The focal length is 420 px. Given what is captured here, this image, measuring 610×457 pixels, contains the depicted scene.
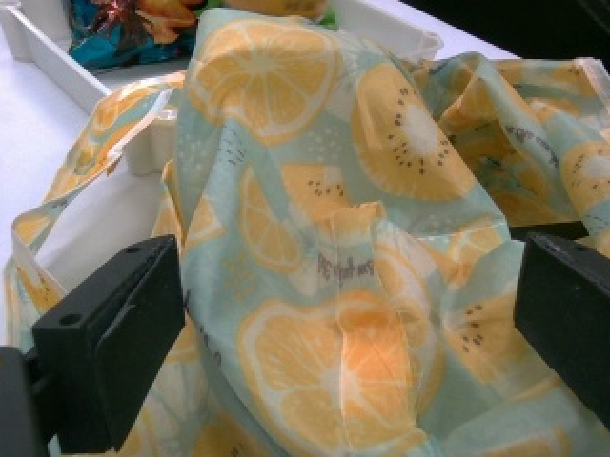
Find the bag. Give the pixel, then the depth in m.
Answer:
[344, 267], 0.113 m

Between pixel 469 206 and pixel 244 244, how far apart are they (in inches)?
3.05

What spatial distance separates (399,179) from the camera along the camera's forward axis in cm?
14.1

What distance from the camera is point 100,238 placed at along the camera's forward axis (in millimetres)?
203

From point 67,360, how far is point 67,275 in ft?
0.476

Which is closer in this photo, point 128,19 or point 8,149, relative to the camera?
point 8,149

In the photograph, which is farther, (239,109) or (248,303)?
(239,109)

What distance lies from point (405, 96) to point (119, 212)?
15.4cm

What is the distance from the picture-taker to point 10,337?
14.1cm

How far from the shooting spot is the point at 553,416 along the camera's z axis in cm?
8.5

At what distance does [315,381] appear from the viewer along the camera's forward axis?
0.294ft

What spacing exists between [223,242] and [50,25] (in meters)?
0.324

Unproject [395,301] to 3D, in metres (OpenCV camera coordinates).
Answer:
(0.023, 0.019, 0.106)

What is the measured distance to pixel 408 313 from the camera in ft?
0.356

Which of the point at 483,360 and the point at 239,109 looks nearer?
the point at 483,360

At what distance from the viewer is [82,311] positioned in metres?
0.063

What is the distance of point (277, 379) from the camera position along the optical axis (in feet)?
0.282

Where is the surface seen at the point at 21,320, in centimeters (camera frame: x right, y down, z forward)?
(-9.9, 3.2, 14.5)
